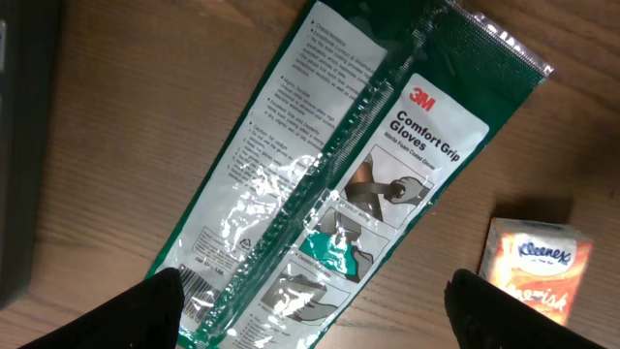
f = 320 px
To head to the package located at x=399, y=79, should the barcode move down or up in the image?
up
Determine if the barcode sits right or left of the package in the picture.
left
